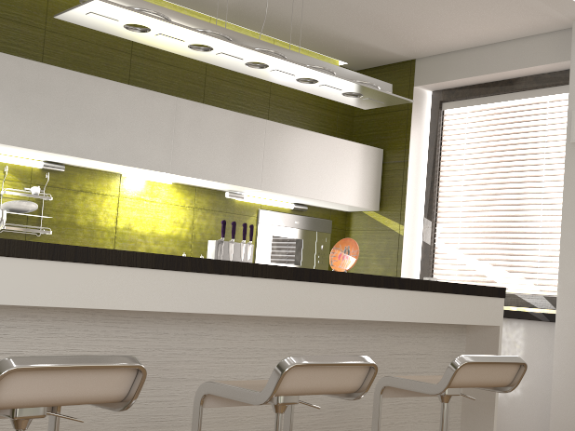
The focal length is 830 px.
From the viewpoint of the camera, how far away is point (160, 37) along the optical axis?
10.7ft

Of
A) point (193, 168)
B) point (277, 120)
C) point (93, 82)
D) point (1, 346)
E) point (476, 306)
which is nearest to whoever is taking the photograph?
point (1, 346)

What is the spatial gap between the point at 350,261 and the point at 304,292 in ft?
2.78

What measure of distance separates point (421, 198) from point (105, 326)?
3205mm

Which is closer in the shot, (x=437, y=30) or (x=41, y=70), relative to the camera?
(x=41, y=70)

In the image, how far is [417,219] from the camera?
5629 mm

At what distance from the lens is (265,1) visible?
4755 mm

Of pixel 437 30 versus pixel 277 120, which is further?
pixel 277 120

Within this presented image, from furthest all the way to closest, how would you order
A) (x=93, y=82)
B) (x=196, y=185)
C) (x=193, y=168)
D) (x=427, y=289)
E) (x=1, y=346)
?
1. (x=196, y=185)
2. (x=193, y=168)
3. (x=93, y=82)
4. (x=427, y=289)
5. (x=1, y=346)

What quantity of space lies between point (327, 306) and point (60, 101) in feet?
5.96

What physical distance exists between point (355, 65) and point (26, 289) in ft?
12.6

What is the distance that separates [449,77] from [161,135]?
6.53ft

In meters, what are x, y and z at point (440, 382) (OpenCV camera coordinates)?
(0.55, 0.60, 2.94)

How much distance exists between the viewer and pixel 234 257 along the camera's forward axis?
5.12 m

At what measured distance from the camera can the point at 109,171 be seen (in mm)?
4728

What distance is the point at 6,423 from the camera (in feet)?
8.79

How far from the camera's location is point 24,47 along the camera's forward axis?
14.5 ft

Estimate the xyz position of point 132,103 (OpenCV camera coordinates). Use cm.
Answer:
(-82, -59, 446)

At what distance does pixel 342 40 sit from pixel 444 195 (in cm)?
124

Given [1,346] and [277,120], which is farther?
[277,120]

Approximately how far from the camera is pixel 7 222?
171 inches

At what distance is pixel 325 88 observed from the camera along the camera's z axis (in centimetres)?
386

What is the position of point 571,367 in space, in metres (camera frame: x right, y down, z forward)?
(1.54, 0.82, 4.37)
